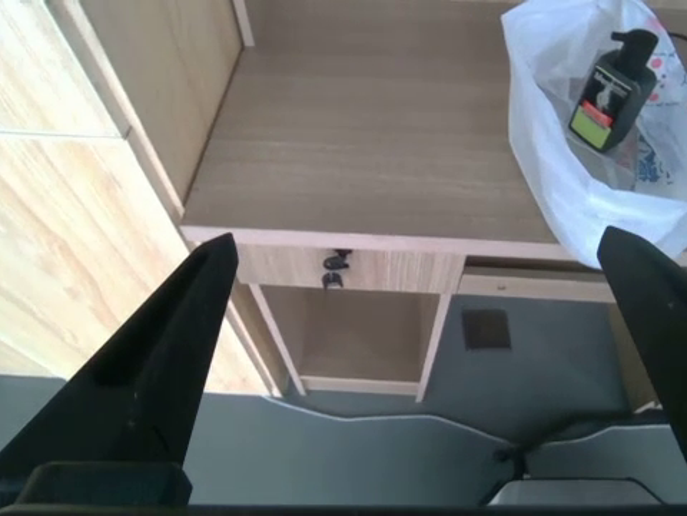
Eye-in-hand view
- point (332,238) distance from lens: 520mm
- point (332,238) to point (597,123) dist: 342mm
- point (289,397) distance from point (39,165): 807mm
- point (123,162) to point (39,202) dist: 141mm
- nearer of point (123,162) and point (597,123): point (123,162)
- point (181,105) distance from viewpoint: 534mm
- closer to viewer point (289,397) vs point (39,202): point (39,202)
